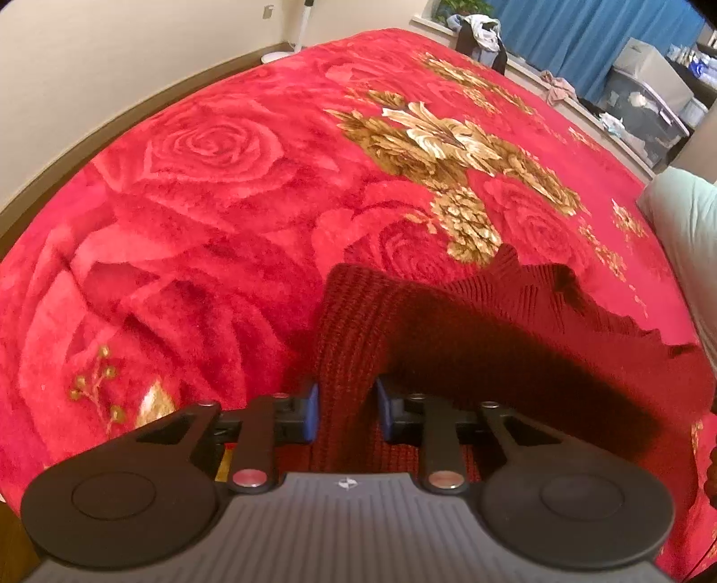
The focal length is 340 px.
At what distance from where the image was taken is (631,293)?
0.422 metres

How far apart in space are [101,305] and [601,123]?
2315 mm

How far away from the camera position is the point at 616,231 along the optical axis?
55.1cm

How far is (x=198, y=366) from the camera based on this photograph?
190 mm

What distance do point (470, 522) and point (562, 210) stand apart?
58.9cm

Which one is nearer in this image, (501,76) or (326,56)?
(326,56)

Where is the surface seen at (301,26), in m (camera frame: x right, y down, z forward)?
(-0.284, -1.615, 1.460)

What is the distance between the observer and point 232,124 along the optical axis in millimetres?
335

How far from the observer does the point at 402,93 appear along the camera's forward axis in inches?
21.26

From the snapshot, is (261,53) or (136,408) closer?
(136,408)

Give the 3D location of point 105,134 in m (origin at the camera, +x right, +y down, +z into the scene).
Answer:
(-0.949, -0.645, 0.916)

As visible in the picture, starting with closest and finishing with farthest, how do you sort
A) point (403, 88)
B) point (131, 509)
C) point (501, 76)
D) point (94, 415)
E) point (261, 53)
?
point (131, 509) < point (94, 415) < point (403, 88) < point (501, 76) < point (261, 53)

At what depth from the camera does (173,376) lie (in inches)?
7.19

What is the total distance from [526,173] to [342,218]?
0.418 metres

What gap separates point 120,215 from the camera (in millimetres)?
228

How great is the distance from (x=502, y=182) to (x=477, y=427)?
464 millimetres

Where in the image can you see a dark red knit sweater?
[471, 323]

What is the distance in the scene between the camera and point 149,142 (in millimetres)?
293
